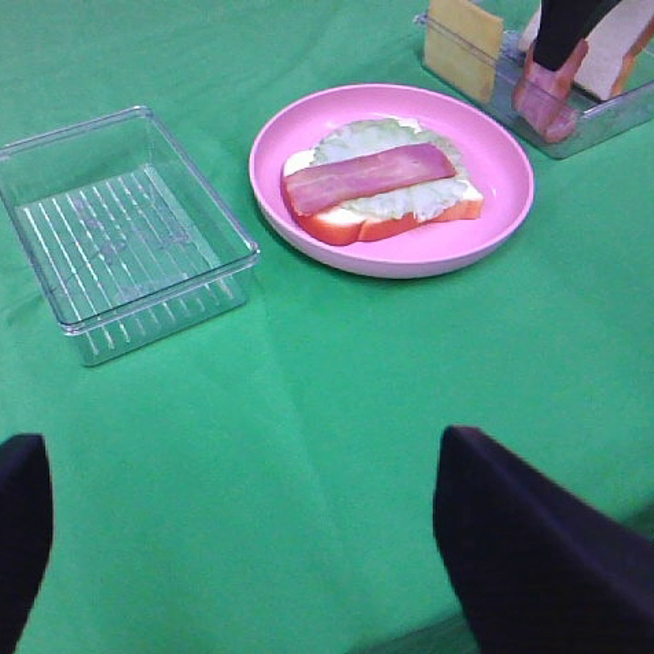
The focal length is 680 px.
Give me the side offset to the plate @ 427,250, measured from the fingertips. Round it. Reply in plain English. Measured left/right from the fingertips, the plate @ 427,250 sits 14 centimeters right.
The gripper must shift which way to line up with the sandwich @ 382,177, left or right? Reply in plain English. For alignment with the sandwich @ 382,177, the direction of travel is right.
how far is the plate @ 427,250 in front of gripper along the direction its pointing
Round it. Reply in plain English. Counting only the direction the gripper points, the plate @ 427,250 is ahead of the jaw tips by 37 centimeters.
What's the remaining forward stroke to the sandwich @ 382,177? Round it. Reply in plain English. Along the gripper's pointing direction, the sandwich @ 382,177 lies ahead of the fingertips by 40 centimeters.
